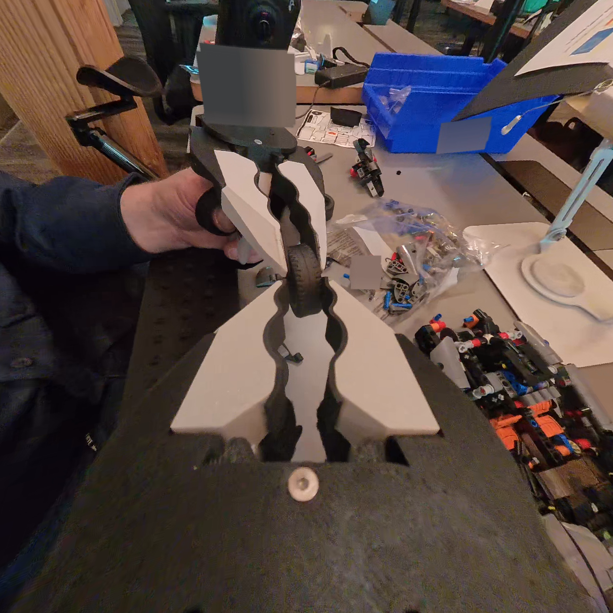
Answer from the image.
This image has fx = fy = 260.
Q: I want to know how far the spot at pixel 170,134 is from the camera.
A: Around 1.944 metres.
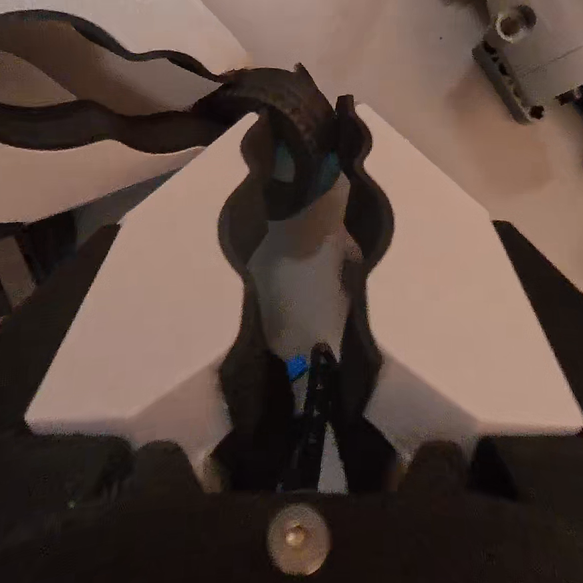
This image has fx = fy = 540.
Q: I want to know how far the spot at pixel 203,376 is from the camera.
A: Around 0.073 metres.
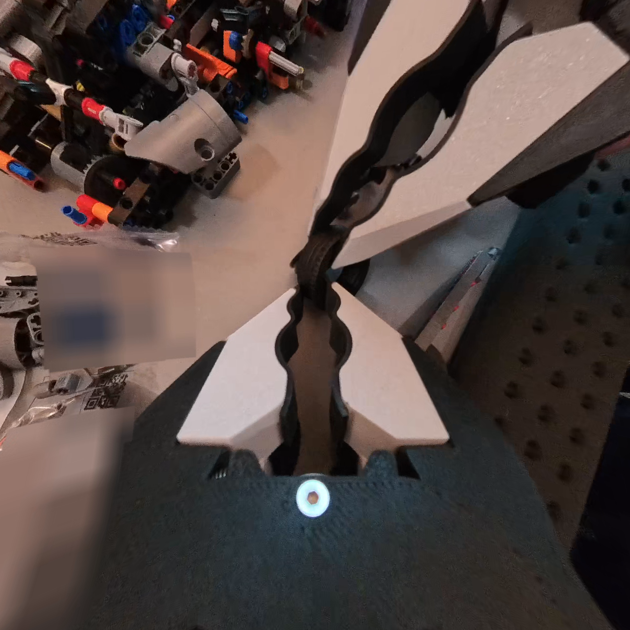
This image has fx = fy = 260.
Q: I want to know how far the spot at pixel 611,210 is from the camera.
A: Around 0.176 metres.
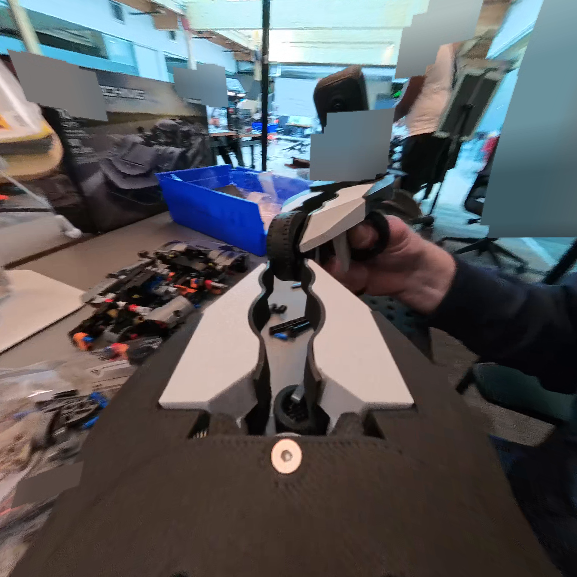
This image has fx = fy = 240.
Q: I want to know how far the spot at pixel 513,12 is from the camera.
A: Around 4.105 metres.
